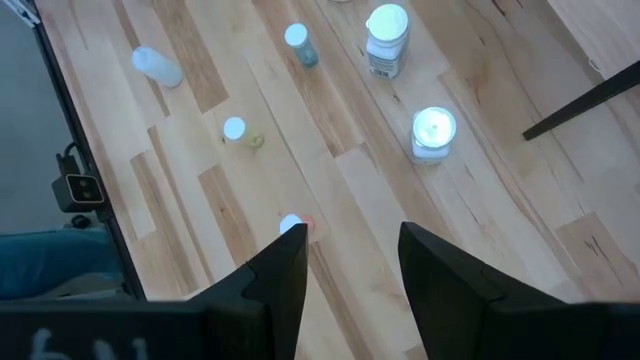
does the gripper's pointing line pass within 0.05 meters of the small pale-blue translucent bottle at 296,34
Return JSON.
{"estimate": false}

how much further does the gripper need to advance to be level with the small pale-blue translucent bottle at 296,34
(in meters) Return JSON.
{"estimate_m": 0.304}

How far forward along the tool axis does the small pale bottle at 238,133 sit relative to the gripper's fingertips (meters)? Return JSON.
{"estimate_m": 0.270}

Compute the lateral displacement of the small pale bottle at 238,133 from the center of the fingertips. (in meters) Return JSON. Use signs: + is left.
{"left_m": 0.110}

